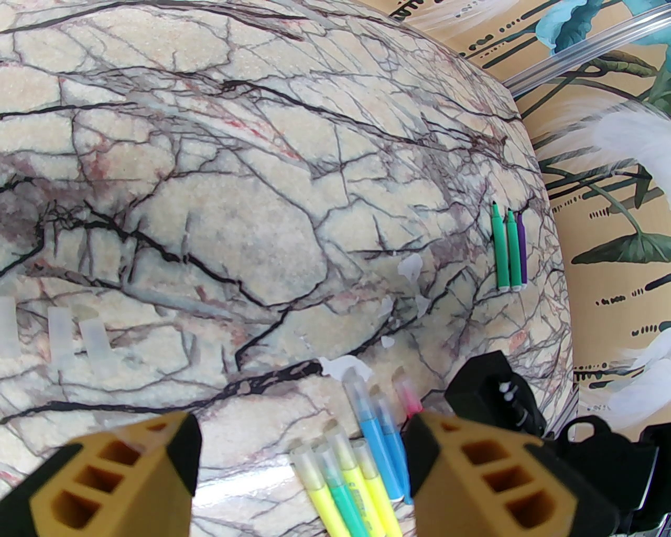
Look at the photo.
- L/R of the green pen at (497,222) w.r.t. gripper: Right
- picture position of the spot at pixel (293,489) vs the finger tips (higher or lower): Lower
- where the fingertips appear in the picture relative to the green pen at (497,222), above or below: Below
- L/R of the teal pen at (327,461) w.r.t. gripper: Right
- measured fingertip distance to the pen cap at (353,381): 17 cm
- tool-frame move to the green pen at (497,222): Right 27 cm, down 6 cm, forward 31 cm
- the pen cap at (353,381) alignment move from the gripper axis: Right 5 cm, down 11 cm
